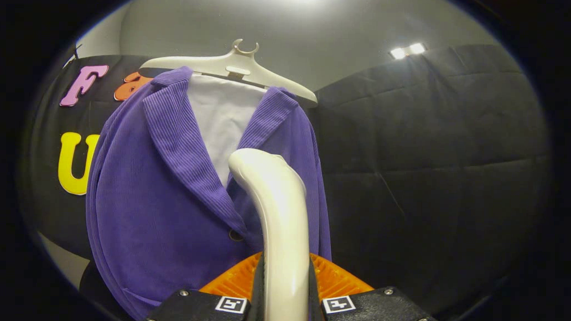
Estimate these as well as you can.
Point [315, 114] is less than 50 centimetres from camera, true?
No.

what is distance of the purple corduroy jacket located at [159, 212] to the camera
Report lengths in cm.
16.7

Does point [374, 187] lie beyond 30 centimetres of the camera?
Yes.

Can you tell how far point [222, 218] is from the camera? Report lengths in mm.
183

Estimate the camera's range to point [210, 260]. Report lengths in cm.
17.4

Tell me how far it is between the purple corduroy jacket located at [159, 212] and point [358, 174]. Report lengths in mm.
683

